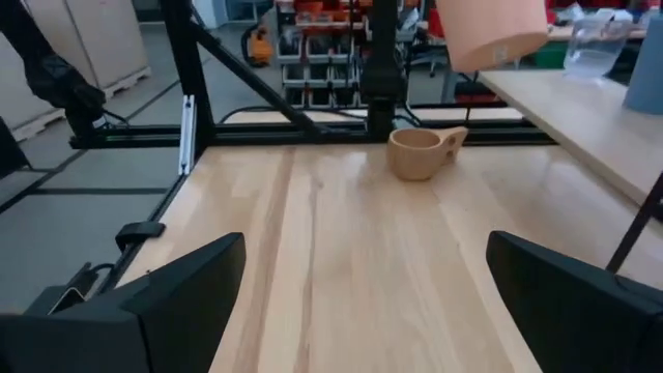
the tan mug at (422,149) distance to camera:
0.531 m
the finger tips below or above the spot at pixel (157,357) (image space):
Above
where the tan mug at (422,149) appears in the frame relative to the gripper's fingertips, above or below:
Above
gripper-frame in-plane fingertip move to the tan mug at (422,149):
Right: 0.130 m and down: 0.073 m
